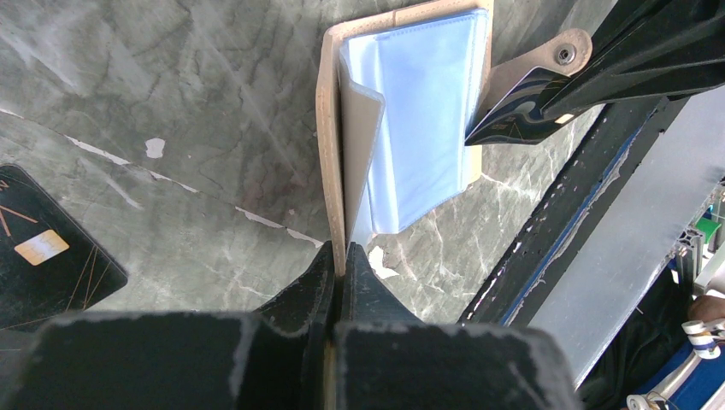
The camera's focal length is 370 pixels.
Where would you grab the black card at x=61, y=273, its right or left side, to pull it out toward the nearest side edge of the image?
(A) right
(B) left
(B)
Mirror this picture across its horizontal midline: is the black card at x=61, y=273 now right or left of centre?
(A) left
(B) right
(A)
